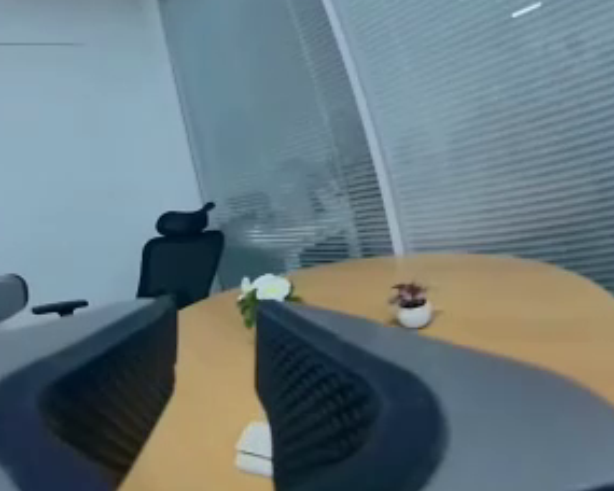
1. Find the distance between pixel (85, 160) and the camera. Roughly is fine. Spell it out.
One hundred forty centimetres
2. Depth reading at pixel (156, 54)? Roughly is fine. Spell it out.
One hundred sixty centimetres
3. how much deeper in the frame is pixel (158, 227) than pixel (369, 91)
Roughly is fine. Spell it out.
Fifty-five centimetres
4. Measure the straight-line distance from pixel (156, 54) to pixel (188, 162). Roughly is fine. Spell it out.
Seventy-four centimetres
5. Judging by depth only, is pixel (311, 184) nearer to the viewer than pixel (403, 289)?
No
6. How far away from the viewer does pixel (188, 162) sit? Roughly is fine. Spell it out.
One hundred seventy-six centimetres
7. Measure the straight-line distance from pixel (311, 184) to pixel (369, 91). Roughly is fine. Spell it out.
Forty-two centimetres
